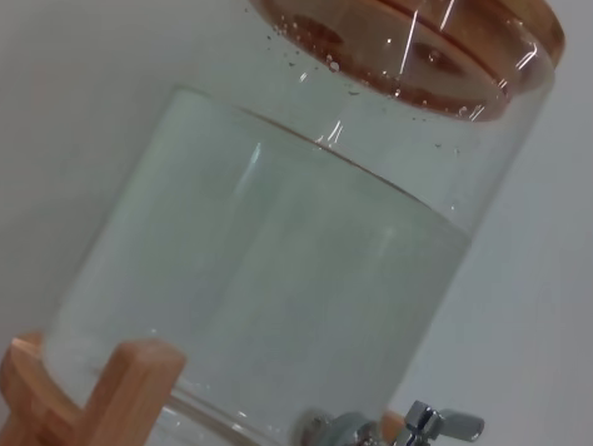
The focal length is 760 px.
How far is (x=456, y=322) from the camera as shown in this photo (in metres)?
0.61

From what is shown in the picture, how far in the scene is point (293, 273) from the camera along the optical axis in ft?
0.91

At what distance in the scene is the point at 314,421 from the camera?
0.29 m

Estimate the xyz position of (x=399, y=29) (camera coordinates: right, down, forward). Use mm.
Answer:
(38, -72, 284)

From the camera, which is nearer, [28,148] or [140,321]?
[140,321]

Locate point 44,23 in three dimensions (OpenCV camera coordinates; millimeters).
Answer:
(-131, -104, 390)

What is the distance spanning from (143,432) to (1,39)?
23.2 centimetres

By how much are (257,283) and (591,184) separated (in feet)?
1.40

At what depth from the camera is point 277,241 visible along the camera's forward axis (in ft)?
0.91

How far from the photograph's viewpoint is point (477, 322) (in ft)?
2.03

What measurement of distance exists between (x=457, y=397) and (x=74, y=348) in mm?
416

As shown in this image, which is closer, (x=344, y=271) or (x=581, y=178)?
(x=344, y=271)

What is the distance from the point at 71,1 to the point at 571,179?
40.3 cm

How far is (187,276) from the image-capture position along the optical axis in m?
0.28

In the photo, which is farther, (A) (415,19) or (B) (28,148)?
(B) (28,148)

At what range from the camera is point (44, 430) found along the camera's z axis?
0.26m

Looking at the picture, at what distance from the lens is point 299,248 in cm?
27.7
